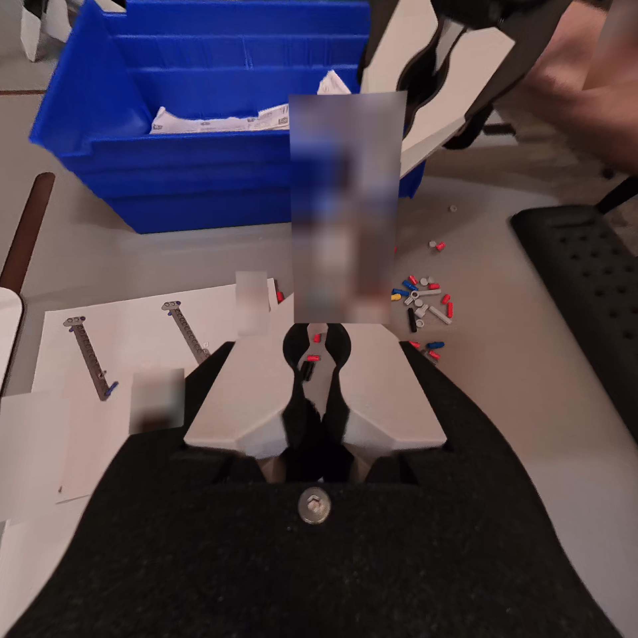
Operator: What's the z-distance of the surface at (485, 146) from the camera?
1) 26.4 inches
2) 14.3 inches
Robot: 2) 14.3 inches
Operator: What's the z-distance of the black chair located at (586, 293) from the camera?
1) 9.9 inches
2) 5.4 inches
Robot: 1) 9.9 inches
Operator: What's the z-distance of the surface at (148, 44) from the camera?
1) 11.2 inches
2) 51.2 inches
3) 23.9 inches
4) 109.8 inches
Robot: 1) 11.2 inches
